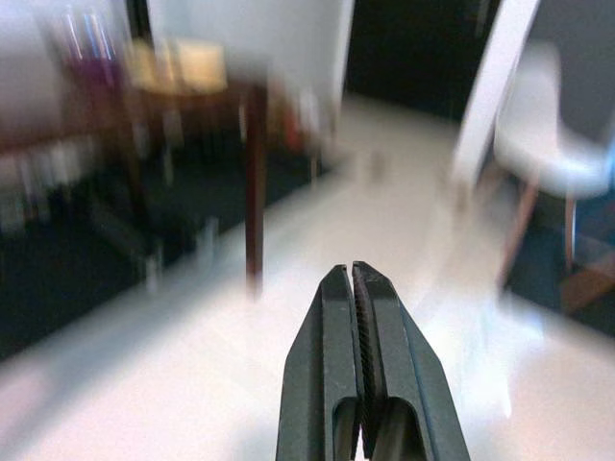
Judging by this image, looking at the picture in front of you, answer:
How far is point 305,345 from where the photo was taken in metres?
0.080

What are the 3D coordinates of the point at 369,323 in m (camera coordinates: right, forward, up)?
(0.013, 0.080, -0.021)

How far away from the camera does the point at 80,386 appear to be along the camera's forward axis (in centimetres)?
92.8

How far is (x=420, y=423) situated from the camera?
6.3 cm

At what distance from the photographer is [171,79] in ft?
2.642

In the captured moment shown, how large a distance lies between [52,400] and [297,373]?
3.597ft

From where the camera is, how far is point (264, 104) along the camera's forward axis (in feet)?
3.175

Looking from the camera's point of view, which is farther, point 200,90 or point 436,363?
point 200,90

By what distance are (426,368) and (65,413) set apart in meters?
1.076

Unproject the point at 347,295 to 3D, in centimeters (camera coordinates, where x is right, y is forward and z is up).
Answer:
(0.9, 8.9, -1.6)

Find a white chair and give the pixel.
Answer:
(549, 133)

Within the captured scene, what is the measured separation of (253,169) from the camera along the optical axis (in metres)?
1.043

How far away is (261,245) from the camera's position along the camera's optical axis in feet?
3.979

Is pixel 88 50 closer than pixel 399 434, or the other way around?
pixel 399 434

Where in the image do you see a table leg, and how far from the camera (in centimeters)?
[254,182], 106.1 centimeters

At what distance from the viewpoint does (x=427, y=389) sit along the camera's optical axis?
69 mm
